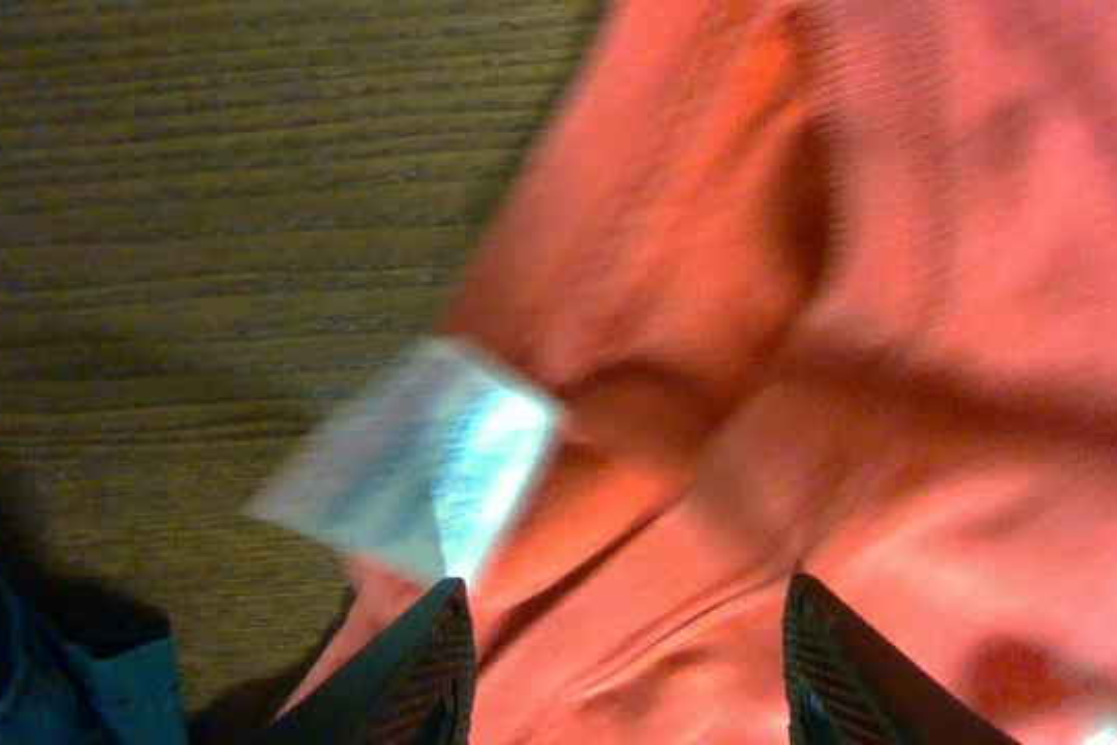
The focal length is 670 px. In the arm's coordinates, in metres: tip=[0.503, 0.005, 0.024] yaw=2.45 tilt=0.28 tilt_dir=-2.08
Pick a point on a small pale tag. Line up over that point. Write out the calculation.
Small pale tag: at (404, 485)
Where the gripper would land: (637, 524)
Error right in the image: about -0.044 m
Error up in the image: about 0.006 m
Image right, in the arm's axes = (cos(yaw), sin(yaw)) = (cos(2.45), sin(2.45)) = (-0.770, 0.638)
Image up, in the arm's axes = (-sin(yaw), cos(yaw)) = (-0.638, -0.770)
Move = error right * image right + error up * image up = -0.044 * (-0.770, 0.638) + 0.006 * (-0.638, -0.770) = (0.030, -0.033) m
Target = tip + move = (0.503, 0.005) + (0.030, -0.033) = (0.533, -0.028) m
Distance to move = sqrt(0.030^2 + (-0.033)^2) = 0.045 m
Lined up to begin with (within 0.02 m)? 0.045 >= 0.02, so no
